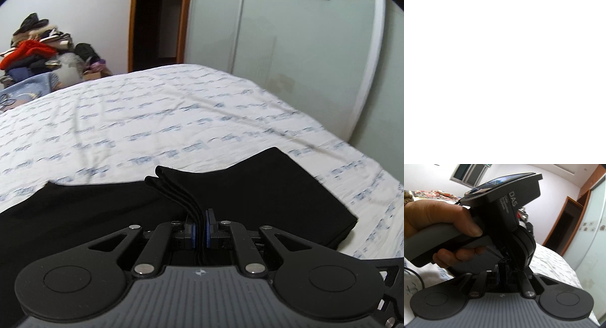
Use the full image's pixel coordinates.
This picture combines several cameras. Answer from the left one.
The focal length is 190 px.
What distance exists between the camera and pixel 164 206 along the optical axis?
0.193 metres

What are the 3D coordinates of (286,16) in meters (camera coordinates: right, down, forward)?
(0.356, -0.634, 0.538)

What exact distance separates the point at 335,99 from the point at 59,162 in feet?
2.539

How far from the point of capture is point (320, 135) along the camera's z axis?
0.351 m

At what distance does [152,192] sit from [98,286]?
161mm

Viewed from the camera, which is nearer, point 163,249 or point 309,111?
point 163,249

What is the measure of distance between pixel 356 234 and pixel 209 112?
1.115ft

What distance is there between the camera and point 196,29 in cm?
122.9

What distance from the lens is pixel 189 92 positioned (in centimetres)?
45.0

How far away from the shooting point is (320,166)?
0.277 m

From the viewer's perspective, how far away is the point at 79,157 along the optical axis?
24.7 centimetres

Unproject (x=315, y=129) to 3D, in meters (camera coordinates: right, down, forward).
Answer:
(0.257, -0.088, 0.364)

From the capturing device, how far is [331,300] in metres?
0.036

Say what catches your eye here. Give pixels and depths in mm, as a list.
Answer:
- black pants (265, 192): 213 mm

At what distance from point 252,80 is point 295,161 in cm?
73.1

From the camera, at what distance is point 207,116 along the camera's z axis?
365 millimetres

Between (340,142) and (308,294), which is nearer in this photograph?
(308,294)

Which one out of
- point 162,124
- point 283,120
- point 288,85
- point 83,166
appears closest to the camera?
point 83,166
